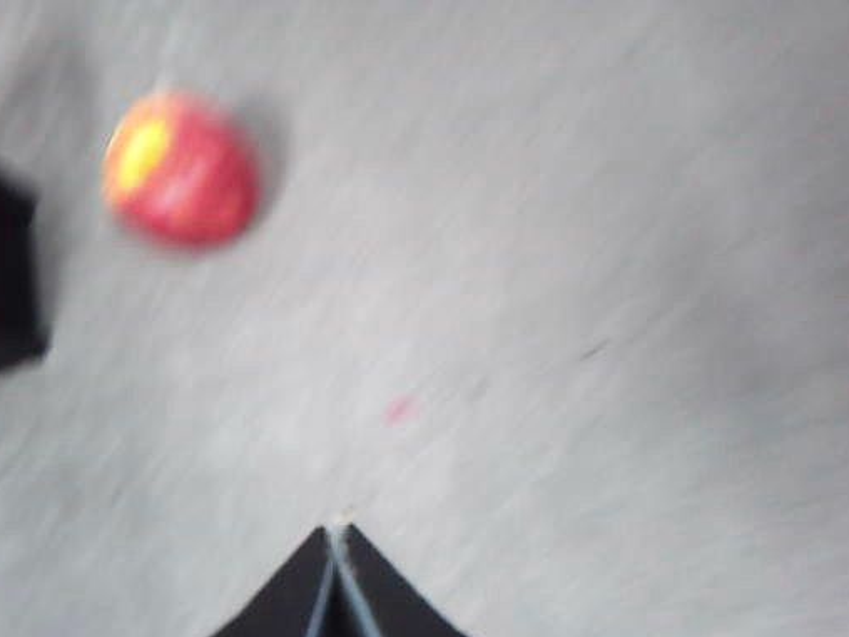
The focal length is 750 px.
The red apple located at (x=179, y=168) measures 0.078 meters across.
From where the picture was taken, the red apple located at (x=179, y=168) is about 0.358 meters away.
